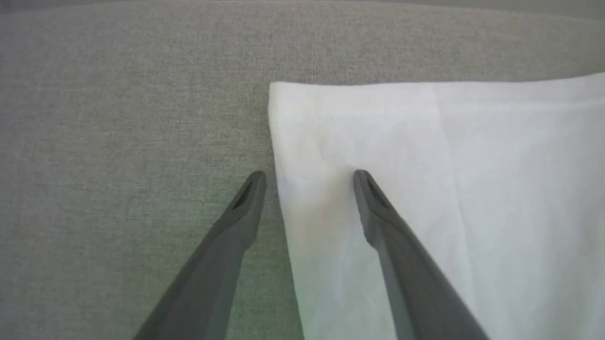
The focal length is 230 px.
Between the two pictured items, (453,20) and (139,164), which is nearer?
(139,164)

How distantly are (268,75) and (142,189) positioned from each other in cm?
9.1

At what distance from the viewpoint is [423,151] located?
0.137 metres

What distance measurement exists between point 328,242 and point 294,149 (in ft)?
0.177

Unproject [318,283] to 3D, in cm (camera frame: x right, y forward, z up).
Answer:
(0.9, 12.2, -6.5)

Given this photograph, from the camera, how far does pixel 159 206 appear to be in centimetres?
11.8

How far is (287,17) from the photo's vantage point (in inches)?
5.42

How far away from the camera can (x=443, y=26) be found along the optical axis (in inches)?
5.62

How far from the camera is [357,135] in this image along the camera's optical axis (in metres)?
0.134

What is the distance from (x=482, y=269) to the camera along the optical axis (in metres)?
0.130

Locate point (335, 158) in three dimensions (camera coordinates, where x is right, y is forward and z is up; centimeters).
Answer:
(2.0, 13.2, 0.1)

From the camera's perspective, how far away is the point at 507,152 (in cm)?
13.9

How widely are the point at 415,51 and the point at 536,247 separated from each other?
0.137 metres

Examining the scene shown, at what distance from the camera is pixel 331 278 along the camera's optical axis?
121 millimetres

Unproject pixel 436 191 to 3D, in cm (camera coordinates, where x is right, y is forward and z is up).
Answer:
(7.9, 13.5, -1.7)

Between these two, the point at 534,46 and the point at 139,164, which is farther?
the point at 534,46

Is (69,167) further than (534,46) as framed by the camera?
No

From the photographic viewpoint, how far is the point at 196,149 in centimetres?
12.3

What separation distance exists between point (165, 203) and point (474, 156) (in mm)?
177

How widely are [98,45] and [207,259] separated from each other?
0.466 feet

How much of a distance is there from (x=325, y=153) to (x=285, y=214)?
0.041m
